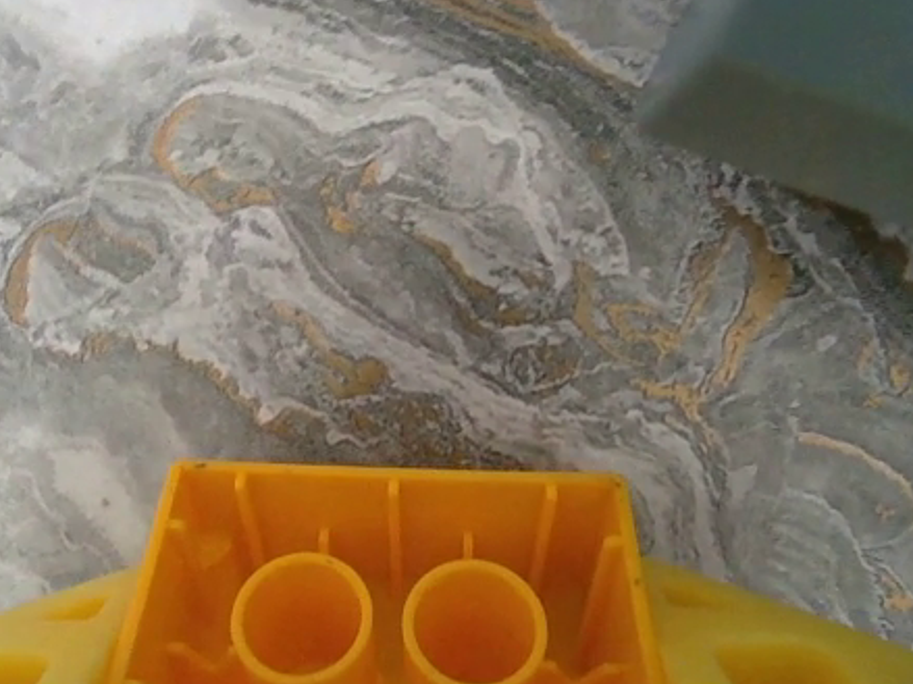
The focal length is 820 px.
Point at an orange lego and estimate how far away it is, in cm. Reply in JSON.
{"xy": [335, 626], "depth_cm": 8.3}
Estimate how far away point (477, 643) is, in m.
0.08
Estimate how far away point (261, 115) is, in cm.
10.1
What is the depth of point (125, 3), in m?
0.10
